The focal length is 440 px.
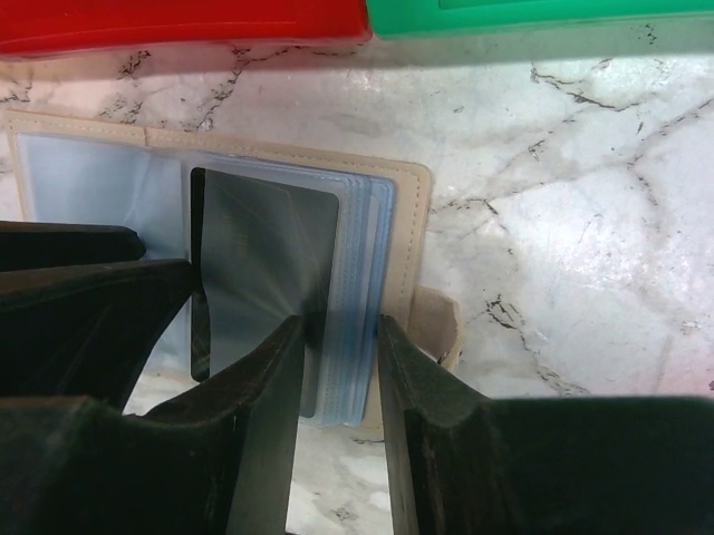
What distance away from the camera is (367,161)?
0.14 metres

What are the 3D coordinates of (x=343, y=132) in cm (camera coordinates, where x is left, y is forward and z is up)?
(0.5, 14.0, 4.4)

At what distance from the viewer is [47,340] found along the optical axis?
0.358 ft

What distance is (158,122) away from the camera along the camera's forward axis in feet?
0.51

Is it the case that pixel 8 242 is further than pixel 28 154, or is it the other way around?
pixel 28 154

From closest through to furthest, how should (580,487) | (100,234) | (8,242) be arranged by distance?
1. (580,487)
2. (8,242)
3. (100,234)

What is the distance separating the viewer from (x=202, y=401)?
78mm

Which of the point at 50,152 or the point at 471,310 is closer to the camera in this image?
the point at 471,310

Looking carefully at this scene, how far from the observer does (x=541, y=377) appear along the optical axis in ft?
0.49

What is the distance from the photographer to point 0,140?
174 mm

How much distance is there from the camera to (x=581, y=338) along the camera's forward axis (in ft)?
0.46

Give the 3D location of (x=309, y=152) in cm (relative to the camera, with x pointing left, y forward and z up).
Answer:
(1.7, 14.4, 3.9)

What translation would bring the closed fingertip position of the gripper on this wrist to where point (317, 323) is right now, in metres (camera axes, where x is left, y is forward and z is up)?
(0.009, 0.001, 0.001)

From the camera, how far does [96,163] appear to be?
16.6 cm

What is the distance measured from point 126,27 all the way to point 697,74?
14.8 centimetres

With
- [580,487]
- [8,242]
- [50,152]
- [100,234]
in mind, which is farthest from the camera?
[50,152]

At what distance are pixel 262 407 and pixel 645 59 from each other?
128 millimetres

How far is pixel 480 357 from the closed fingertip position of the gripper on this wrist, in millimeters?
49

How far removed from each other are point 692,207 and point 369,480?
15.1 centimetres

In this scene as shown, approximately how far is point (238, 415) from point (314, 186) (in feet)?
0.27

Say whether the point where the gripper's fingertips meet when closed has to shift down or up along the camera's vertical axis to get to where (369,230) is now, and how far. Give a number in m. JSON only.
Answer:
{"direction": "up", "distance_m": 0.032}

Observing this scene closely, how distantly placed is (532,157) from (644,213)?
0.117ft

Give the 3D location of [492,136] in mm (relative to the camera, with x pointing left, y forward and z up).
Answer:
(-39, 129, 40)

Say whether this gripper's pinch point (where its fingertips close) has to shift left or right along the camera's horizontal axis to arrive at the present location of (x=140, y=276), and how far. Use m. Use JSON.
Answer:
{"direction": "left", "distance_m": 0.061}

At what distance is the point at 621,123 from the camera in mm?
120

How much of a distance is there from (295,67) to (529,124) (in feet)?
0.24
